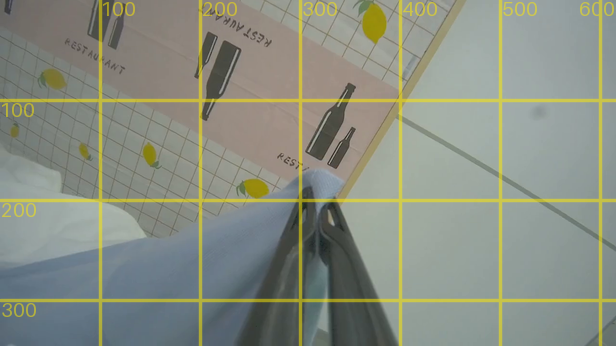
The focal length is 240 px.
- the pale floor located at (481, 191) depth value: 27.8 inches
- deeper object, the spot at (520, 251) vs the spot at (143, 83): the spot at (520, 251)
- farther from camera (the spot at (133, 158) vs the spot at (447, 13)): the spot at (133, 158)
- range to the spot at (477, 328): 32.5 inches
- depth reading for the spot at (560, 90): 24.3 inches
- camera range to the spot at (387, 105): 19.9 inches
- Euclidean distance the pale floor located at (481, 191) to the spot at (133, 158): 38.6 inches
